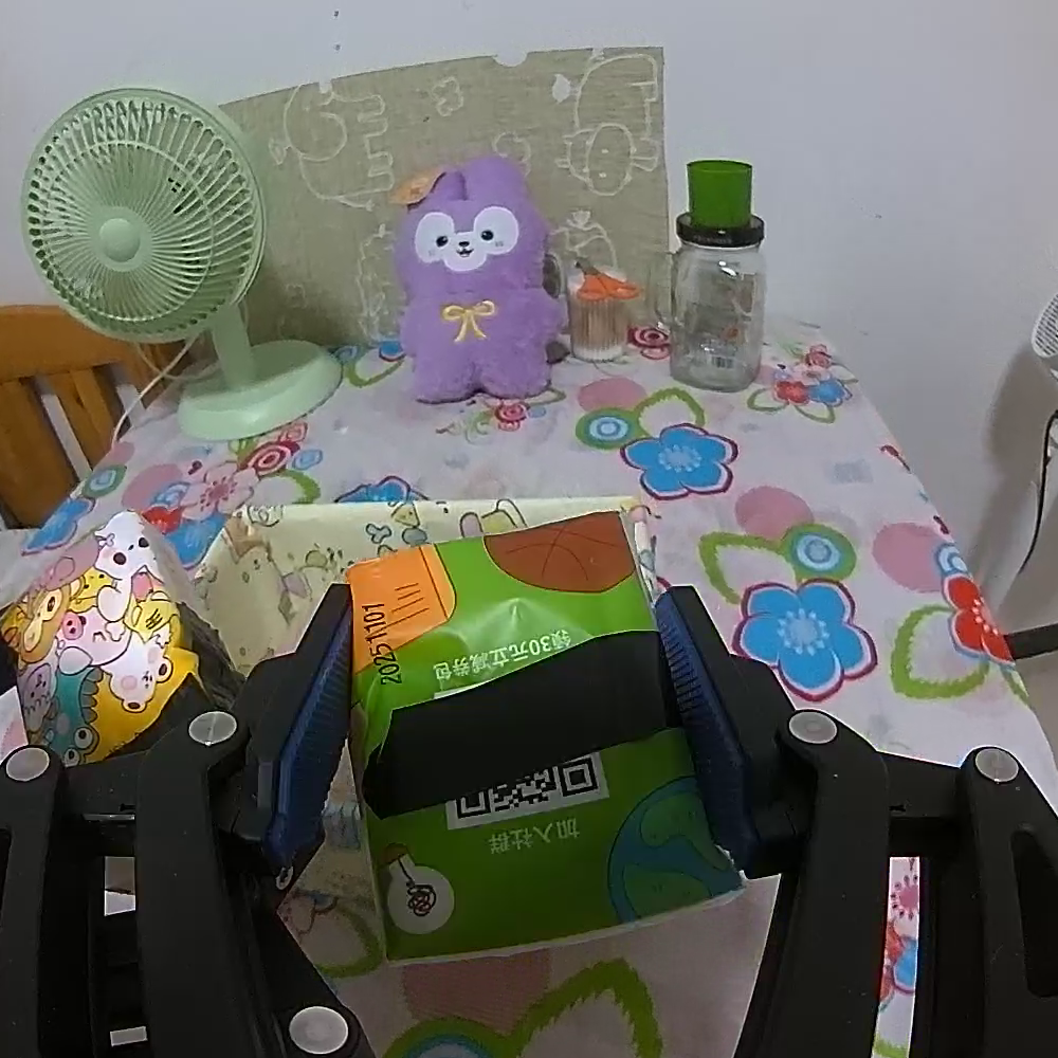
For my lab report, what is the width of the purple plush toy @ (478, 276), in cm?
12.2 centimeters.
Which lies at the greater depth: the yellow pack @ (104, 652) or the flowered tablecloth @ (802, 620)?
The flowered tablecloth.
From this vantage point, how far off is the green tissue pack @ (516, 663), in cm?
9.6 centimeters.
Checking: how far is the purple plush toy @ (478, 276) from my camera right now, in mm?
527 millimeters.
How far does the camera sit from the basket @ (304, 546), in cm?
29.8 centimeters.
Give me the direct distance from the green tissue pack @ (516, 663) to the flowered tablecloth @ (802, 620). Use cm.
28.2 centimeters.
